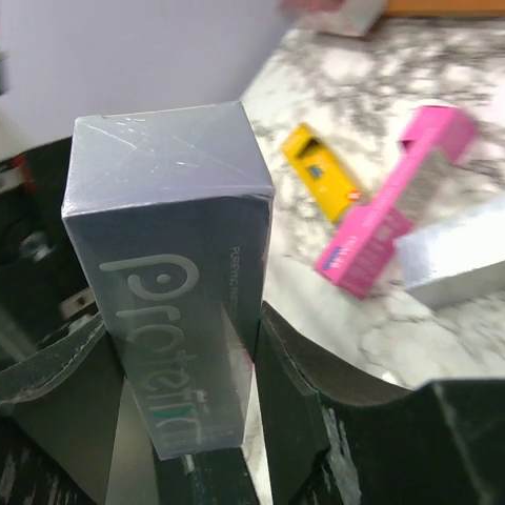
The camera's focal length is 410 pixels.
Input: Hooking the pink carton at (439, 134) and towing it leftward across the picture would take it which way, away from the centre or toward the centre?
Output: toward the centre
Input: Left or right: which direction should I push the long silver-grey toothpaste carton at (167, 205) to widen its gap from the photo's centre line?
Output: left
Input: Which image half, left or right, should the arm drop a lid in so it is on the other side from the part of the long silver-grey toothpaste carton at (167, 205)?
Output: right
